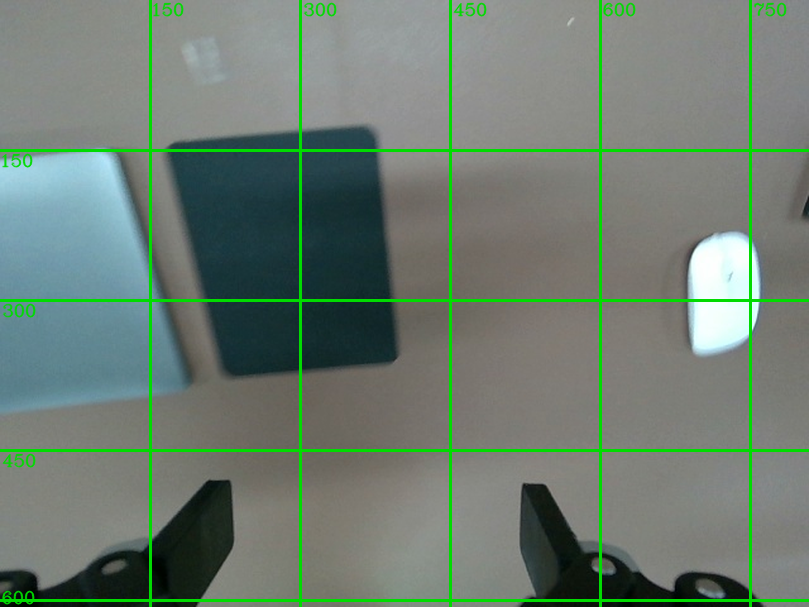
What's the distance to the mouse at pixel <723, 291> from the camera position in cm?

43.4 cm

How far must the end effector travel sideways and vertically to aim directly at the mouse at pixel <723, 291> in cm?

right: 29.2 cm, up: 5.4 cm

